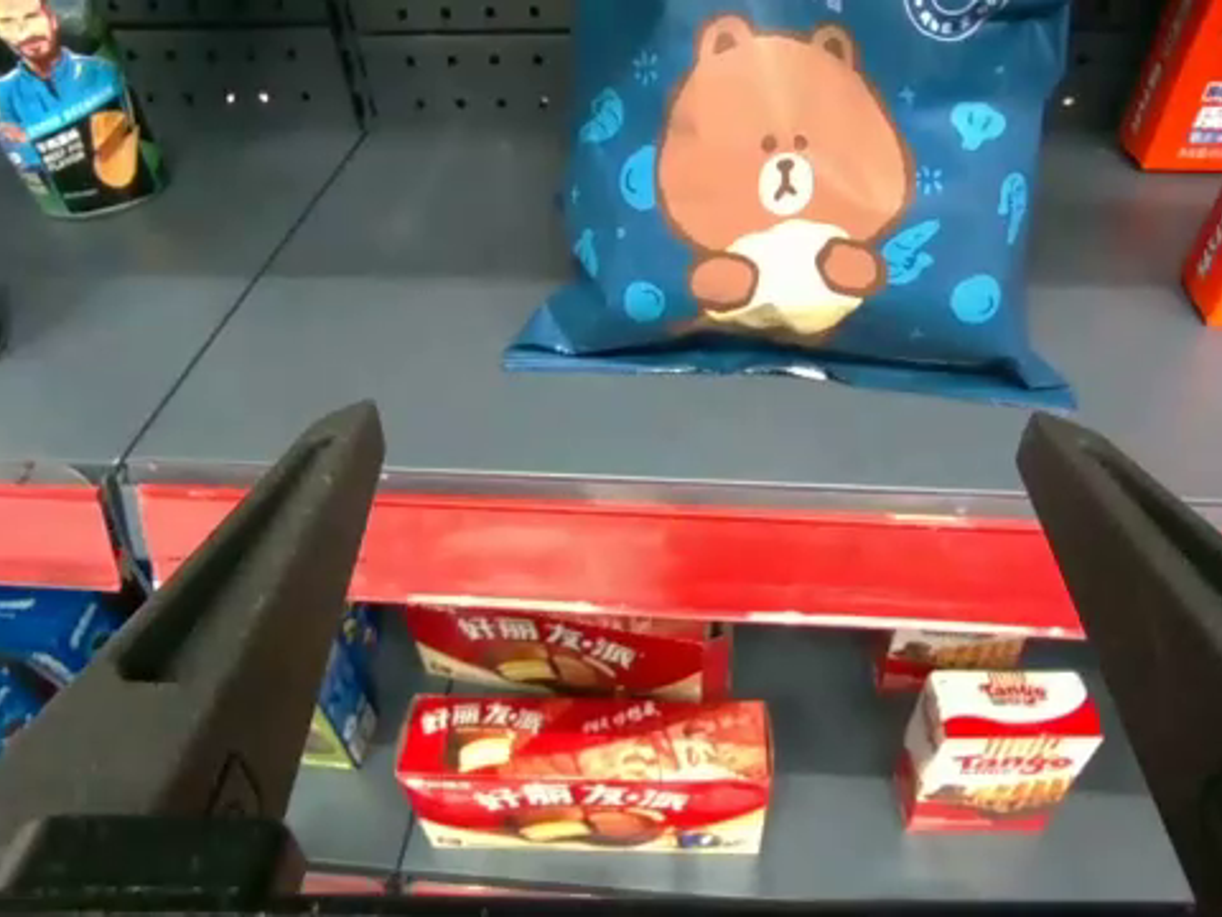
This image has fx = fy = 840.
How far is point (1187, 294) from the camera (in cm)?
33.7
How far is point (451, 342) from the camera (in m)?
0.339
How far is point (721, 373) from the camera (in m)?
0.312
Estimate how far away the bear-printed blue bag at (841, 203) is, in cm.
28.3
